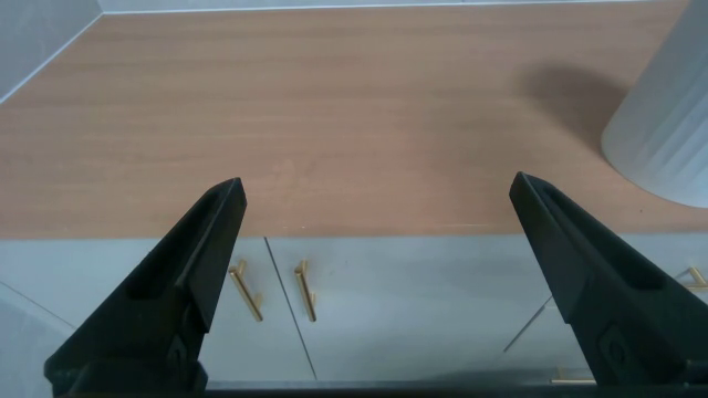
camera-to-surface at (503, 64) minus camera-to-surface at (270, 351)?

Approx. -20.9 centimeters.

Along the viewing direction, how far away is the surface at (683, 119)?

Approx. 35.7 centimeters.

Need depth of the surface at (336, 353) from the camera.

Approx. 82.9 centimeters.

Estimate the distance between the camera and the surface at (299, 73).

Approx. 59.9 centimeters.

